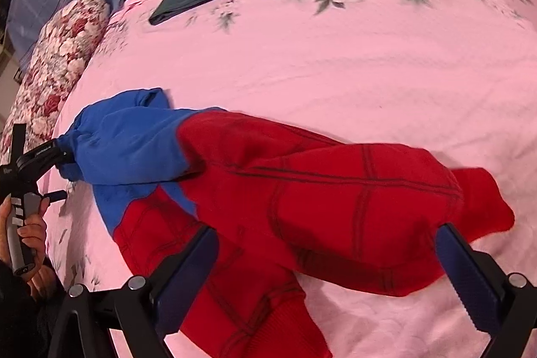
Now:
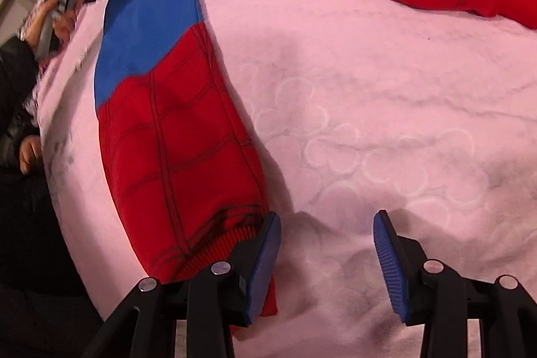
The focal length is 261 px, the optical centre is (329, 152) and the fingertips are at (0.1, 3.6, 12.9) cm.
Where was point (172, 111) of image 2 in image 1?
[191, 227]
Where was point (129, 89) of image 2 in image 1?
[140, 212]
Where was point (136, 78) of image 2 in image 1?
[142, 200]
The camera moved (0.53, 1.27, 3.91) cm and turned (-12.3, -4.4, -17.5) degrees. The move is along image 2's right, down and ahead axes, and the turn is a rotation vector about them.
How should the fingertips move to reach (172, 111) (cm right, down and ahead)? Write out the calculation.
In image 1: (191, 227)
Lens distortion: large, but it has little effect on this depth
Without the rotation = (191, 227) rotated by (12.3, 4.4, 17.5) degrees = (211, 129)
Parallax in x = 211 - 172 = 39 px
Pixels from centre = 211 - 329 = -118 px
Depth = (focal length × move right - pixels from centre × move ahead) / parallax = (261 × 0.53 - (-118) × 3.91) / 39 = (138.33 - (-461.38)) / 39 = 599.71 / 39 = 15.4 cm
Right of the camera ≈ -10.7 cm
Down from the camera ≈ -2.8 cm
From the fingertips = (right, down, depth) - fingertips = (-10.7, -2.8, 15.4) - (0.1, 3.6, 12.9) = (-10.8, -6.4, 2.5) cm
If I closed now, would that point be between the fingertips? no
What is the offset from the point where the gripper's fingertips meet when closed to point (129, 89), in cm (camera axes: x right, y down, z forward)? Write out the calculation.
In image 1: (140, 212)
Lens distortion: too large to triangulate
Estimated depth ≈ 17.0 cm
Right of the camera ≈ -17.0 cm
Down from the camera ≈ -5.3 cm
From the fingertips = (right, down, depth) - fingertips = (-17.0, -5.3, 17.0) - (0.1, 3.6, 12.9) = (-17.1, -8.9, 4.1) cm
If I closed now, would that point be between the fingertips? no
